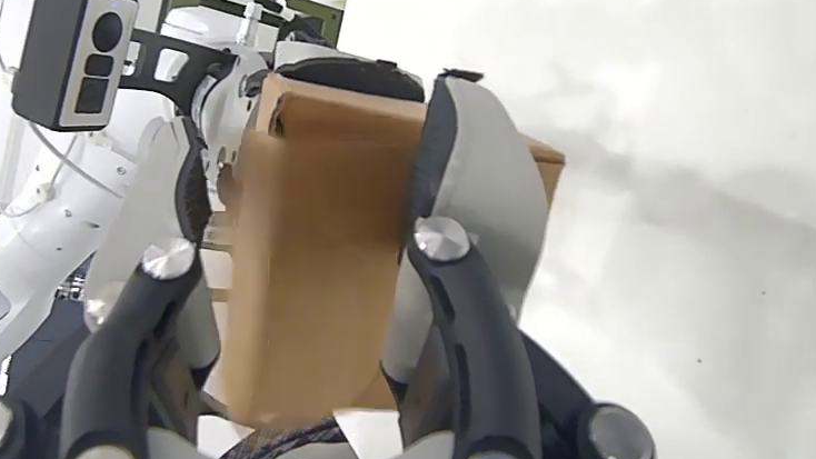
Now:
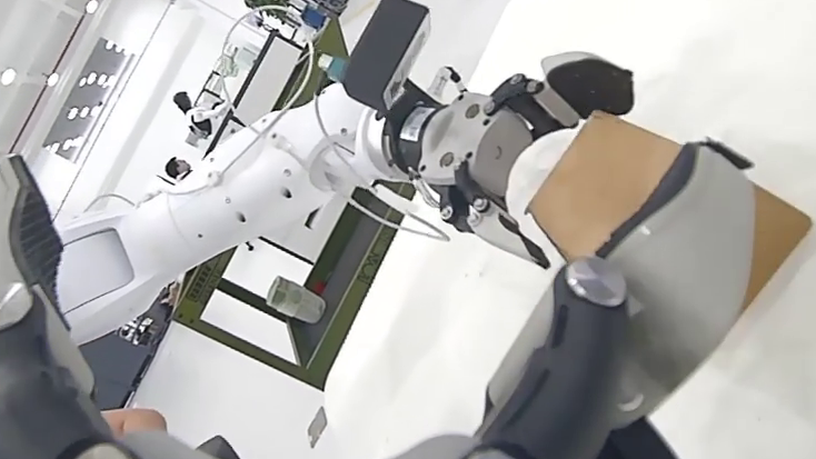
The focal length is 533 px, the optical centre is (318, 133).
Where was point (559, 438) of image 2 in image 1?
on the gripper
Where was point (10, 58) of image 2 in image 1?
out of view
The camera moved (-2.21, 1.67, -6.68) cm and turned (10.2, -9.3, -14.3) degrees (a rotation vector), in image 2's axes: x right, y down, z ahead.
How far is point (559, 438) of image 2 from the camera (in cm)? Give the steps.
Same point in image 1: it moves with the camera, so can't triangulate
Depth ≈ 6.3 cm
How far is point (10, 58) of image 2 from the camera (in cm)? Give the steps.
Same point in image 1: out of view, so can't triangulate
Depth ≈ 591.1 cm
